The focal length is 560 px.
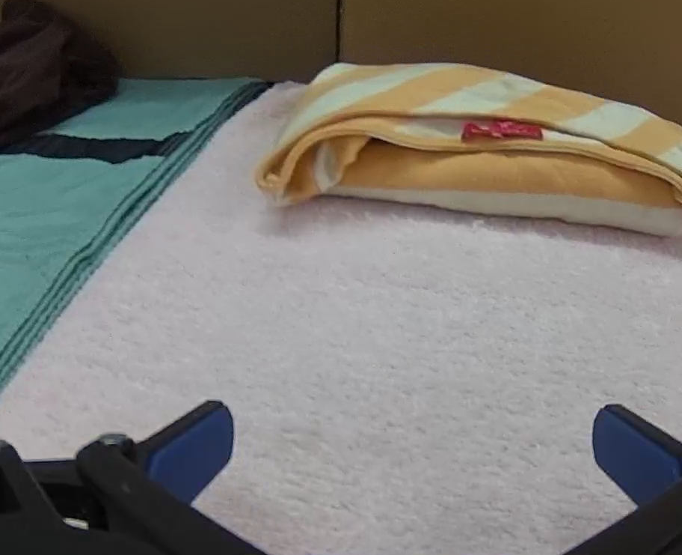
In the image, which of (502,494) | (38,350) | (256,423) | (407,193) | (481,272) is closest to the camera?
(502,494)

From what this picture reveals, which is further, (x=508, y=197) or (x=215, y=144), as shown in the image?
(x=215, y=144)

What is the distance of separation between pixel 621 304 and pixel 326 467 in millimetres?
153

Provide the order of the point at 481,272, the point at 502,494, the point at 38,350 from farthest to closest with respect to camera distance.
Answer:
the point at 481,272
the point at 38,350
the point at 502,494

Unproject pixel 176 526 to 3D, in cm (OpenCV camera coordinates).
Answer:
(-2.4, 3.5, 7.1)

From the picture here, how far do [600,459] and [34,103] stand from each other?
43.8 cm

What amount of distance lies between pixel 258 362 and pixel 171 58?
0.36 m

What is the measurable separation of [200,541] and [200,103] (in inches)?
15.32

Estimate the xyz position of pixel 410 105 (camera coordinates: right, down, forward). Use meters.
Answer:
(0.035, -0.089, 0.278)

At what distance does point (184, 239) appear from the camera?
0.27 metres

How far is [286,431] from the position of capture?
18.2 cm

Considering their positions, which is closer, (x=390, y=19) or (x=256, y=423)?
(x=256, y=423)

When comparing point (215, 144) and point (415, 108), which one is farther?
point (215, 144)

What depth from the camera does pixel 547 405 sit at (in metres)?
0.19

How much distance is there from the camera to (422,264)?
0.25 meters

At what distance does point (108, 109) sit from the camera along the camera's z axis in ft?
1.39

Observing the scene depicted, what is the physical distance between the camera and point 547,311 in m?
0.23

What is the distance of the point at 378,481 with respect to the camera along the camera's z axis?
0.17m

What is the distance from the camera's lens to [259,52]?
0.43 metres

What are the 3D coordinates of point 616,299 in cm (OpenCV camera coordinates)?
(12.6, 1.1, 23.4)

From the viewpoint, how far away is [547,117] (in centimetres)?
27.4

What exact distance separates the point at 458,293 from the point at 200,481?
5.96 inches

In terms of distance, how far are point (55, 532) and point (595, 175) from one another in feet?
0.88
